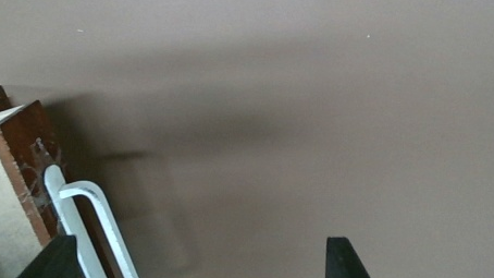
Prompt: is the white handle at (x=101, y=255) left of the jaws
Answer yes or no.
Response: Yes

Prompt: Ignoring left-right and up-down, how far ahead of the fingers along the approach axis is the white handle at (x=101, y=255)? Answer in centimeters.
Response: 20.7 centimeters or so.

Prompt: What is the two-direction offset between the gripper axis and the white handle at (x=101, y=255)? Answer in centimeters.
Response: You'd move 10.6 centimeters to the left and 14.0 centimeters down.

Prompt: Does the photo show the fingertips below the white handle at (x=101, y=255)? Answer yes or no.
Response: No.

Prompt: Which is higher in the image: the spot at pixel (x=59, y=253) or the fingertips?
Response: In the image, the fingertips appear higher than the spot at pixel (x=59, y=253).

